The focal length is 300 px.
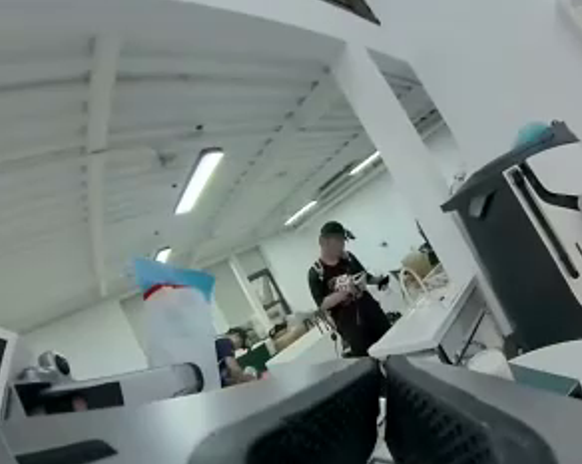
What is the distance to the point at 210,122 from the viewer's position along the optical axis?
276.2 centimetres

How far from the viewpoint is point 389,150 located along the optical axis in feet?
6.409

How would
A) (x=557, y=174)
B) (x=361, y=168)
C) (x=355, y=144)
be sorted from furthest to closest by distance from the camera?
(x=361, y=168) > (x=355, y=144) > (x=557, y=174)

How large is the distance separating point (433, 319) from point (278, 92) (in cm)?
237.9

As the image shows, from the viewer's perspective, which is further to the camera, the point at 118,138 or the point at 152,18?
the point at 118,138

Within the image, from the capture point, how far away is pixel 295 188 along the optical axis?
5613 mm

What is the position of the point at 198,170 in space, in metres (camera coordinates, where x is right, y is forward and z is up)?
(-0.843, 2.756, 0.540)

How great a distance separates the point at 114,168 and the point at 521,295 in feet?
9.968

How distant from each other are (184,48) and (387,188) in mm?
4734

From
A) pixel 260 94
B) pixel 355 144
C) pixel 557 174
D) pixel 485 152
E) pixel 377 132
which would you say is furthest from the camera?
pixel 355 144

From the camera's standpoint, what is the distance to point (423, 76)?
2464 millimetres

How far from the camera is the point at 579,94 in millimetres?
1474

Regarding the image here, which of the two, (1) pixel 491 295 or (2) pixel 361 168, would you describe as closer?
(1) pixel 491 295

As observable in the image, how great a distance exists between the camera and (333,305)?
224.3 cm

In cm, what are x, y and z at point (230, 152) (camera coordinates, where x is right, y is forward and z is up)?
(-70.7, 344.7, 88.6)

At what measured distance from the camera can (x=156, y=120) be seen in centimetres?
240.1

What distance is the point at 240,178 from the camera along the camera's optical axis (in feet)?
13.879

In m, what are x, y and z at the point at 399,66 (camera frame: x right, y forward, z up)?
(0.985, 2.550, 1.624)

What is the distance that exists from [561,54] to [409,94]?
229.7 centimetres

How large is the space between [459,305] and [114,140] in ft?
9.125

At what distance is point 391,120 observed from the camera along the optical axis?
1926mm

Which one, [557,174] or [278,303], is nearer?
[557,174]

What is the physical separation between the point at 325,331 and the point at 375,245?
2.943m
